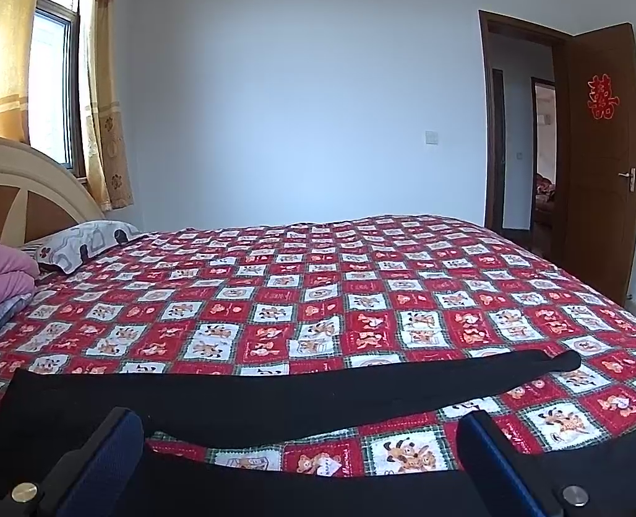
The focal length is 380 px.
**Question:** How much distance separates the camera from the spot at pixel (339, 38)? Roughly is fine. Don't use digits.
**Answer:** seven feet

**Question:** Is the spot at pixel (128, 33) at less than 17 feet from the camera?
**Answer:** yes

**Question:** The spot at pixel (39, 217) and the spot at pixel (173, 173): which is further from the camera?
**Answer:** the spot at pixel (173, 173)

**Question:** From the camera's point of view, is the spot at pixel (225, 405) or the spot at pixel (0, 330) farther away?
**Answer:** the spot at pixel (0, 330)

